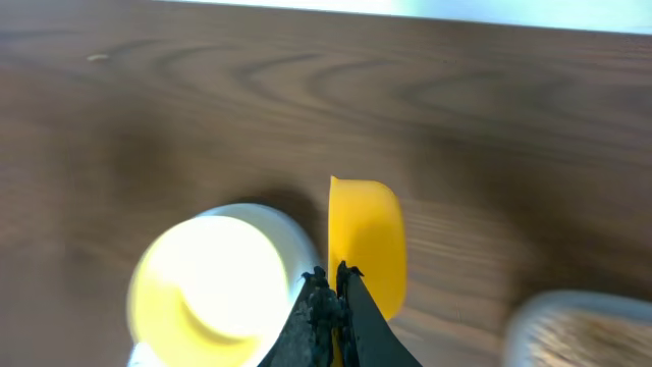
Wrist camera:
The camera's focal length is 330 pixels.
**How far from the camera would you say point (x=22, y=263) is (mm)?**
366 millimeters

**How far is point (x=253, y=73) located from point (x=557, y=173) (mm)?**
350 millimeters

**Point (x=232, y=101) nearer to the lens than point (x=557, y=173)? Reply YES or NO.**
NO

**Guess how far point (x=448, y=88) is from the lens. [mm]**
366 millimeters

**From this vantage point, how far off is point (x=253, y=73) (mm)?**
401 millimeters

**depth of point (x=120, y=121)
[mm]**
404 millimeters

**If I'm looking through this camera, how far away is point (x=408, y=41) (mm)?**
389 millimeters

